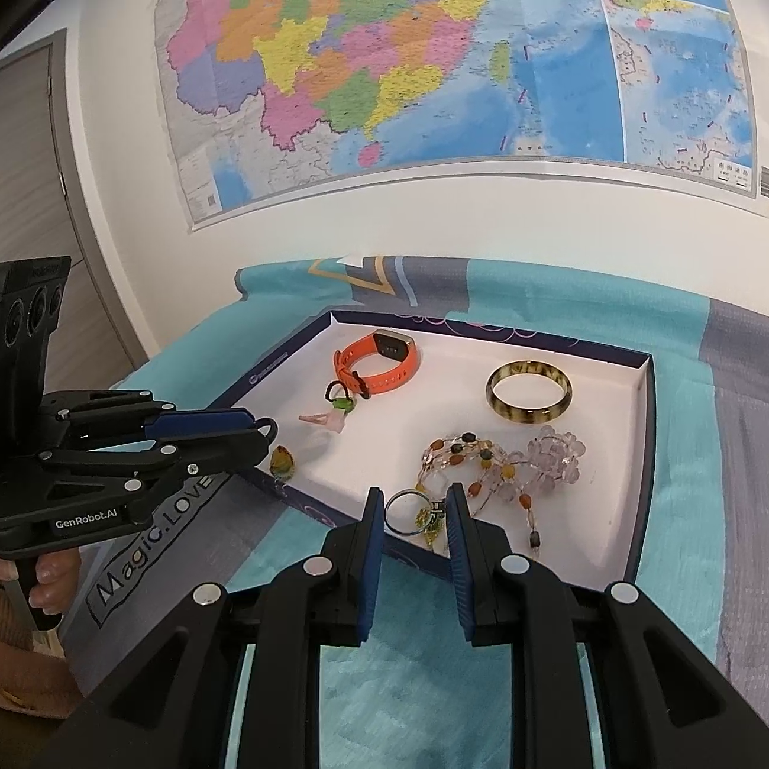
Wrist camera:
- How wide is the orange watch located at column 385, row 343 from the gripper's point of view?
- 6.5 centimeters.
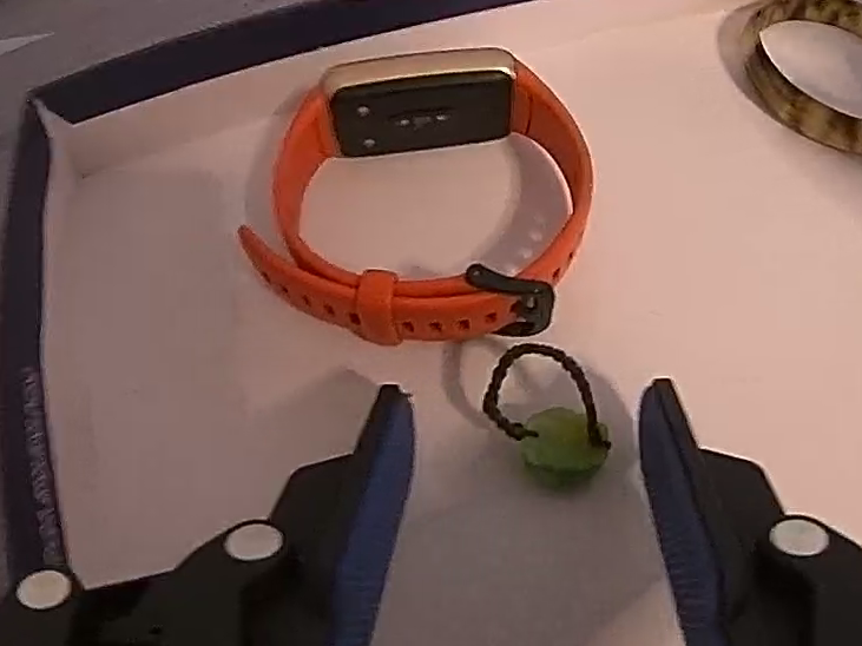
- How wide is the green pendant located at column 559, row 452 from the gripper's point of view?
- 1.3 centimeters.
